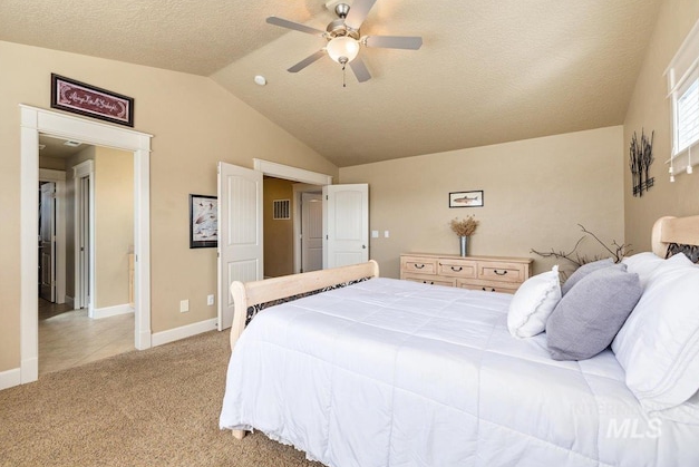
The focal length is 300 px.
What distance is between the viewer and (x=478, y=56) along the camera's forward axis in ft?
8.59

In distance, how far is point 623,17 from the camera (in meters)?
2.11

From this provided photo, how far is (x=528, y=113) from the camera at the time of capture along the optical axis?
3.30m

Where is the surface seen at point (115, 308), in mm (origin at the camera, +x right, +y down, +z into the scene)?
(-3323, 1061, 4259)

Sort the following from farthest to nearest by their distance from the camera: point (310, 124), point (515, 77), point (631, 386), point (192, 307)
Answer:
1. point (310, 124)
2. point (192, 307)
3. point (515, 77)
4. point (631, 386)

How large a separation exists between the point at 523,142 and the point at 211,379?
4.34 metres

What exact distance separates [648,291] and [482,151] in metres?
3.47

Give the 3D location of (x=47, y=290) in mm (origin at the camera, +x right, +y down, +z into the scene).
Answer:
(-4930, 928, 4898)

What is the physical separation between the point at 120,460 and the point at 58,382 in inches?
53.1

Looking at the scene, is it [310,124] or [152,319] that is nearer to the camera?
[152,319]

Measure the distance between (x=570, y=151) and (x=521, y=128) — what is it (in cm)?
64

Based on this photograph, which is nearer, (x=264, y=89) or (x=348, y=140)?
(x=264, y=89)

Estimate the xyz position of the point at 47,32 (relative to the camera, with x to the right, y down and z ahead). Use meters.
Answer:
(-2.29, -1.52, 2.27)

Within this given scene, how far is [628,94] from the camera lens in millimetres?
2840

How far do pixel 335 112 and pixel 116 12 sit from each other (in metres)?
2.17

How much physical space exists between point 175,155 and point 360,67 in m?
2.23

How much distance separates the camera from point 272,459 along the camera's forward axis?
1.55m

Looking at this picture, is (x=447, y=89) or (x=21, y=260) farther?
(x=447, y=89)

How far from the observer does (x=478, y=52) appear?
2.58 m

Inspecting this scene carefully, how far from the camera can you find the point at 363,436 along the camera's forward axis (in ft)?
4.01

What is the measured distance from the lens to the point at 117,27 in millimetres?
2357

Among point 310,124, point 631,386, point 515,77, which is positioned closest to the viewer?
point 631,386

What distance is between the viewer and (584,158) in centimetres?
352
